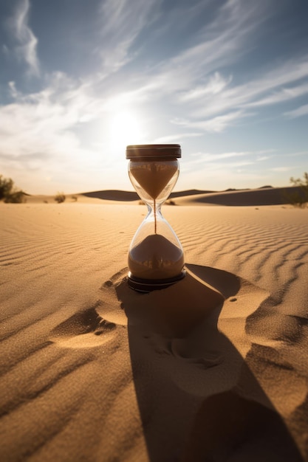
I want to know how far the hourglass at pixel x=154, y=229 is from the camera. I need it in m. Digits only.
0.707
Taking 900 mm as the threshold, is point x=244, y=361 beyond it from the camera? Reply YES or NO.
NO.
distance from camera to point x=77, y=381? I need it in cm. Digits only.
46.3
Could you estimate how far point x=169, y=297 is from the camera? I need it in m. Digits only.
0.650
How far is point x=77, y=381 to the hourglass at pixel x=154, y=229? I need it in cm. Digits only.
31.7
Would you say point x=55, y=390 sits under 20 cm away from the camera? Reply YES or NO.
NO.
